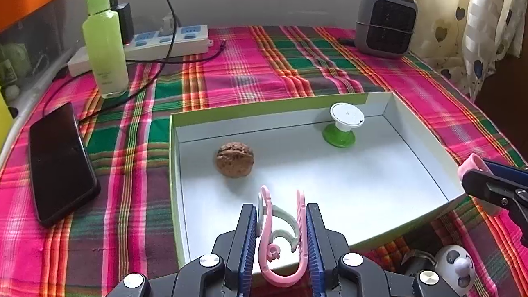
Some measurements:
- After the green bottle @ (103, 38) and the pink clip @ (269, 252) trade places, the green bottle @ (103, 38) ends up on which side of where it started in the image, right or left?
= right
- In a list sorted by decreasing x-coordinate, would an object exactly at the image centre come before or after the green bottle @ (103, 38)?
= before
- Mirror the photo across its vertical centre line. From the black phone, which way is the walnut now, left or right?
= left
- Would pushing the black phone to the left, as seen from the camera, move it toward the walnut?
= no
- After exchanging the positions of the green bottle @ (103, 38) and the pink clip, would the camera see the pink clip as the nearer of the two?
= no
